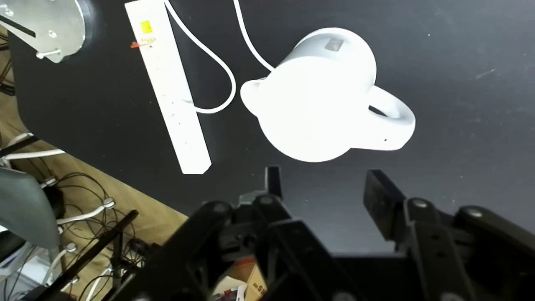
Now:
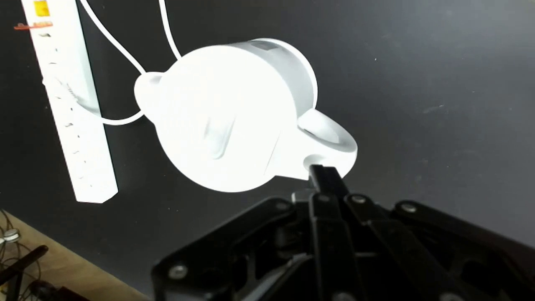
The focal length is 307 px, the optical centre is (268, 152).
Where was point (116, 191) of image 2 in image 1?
[210, 164]
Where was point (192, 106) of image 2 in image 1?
[287, 104]
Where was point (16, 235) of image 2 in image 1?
[112, 202]
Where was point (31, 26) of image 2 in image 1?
[141, 44]
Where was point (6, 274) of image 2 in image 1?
[112, 233]
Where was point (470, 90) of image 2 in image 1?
[520, 54]
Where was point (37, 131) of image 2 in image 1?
[145, 122]
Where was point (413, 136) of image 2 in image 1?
[466, 99]
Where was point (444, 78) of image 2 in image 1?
[495, 46]
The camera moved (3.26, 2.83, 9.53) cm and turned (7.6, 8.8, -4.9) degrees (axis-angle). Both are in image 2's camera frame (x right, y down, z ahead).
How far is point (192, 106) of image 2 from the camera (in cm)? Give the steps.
In image 1: (287, 104)
Lens distortion: small
Without the rotation = (287, 104) rotated by (-7.6, -8.8, 4.9) degrees = (242, 145)
Parallax in x = 242 − 192 = 50 px
Pixels from centre = 242 − 268 = -26 px
Depth = (focal length × move right − pixels from centre × move ahead) / parallax = (307 × 3.26 − (-26) × 9.53) / 50 = (1000.82 − (-247.78)) / 50 = 1248.6 / 50 = 25.0 cm
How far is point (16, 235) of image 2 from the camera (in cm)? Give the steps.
In image 1: (112, 202)
Lens distortion: small
Without the rotation = (112, 202) rotated by (-7.6, -8.8, 4.9) degrees = (35, 235)
Parallax in x = 35 − 16 = 19 px
Pixels from centre = 35 − 268 = -233 px
Depth = (focal length × move right − pixels from centre × move ahead) / parallax = (307 × 3.26 − (-233) × 9.53) / 19 = (1000.82 − (-2220.49)) / 19 = 3221.31 / 19 = 169.5 cm
